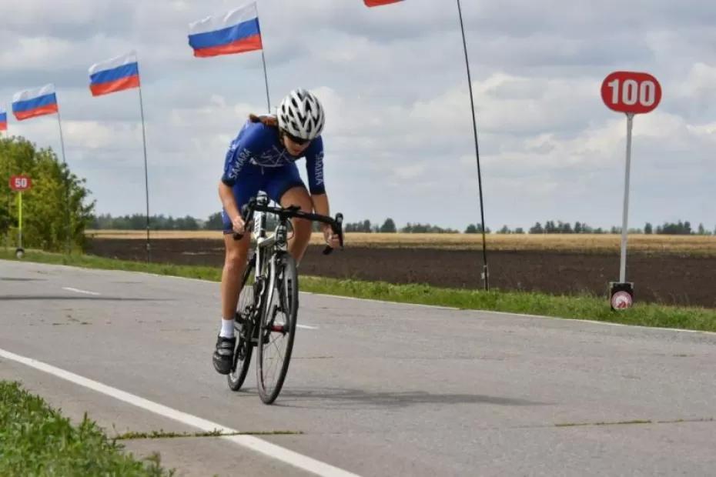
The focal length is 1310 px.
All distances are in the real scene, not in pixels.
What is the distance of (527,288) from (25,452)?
28058mm

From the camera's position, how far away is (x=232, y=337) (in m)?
8.48

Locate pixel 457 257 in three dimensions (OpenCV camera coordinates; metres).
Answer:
(5.46, 1.03, 71.56)

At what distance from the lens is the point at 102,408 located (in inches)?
300

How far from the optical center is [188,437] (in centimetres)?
657

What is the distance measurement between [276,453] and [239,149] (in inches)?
93.6

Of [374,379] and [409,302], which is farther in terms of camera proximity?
[409,302]

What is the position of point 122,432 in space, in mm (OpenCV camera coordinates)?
(-1213, 999, 6715)

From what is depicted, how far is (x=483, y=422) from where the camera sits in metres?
7.00

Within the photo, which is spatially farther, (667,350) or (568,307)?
(568,307)

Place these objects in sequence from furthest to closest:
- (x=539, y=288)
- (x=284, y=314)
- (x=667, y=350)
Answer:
1. (x=539, y=288)
2. (x=667, y=350)
3. (x=284, y=314)

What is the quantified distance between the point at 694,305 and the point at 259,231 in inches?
691

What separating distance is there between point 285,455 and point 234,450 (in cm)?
30

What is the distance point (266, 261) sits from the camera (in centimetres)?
808

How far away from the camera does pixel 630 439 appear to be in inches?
255

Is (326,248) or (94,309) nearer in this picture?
(326,248)

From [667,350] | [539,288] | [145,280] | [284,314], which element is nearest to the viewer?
[284,314]

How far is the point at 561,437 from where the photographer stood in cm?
652

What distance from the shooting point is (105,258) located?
45.2 metres

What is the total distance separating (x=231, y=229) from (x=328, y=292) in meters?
15.0

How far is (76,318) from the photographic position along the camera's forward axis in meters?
15.2

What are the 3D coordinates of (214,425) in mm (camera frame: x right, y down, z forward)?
(-760, 993, 6918)

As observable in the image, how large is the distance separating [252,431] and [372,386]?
198cm
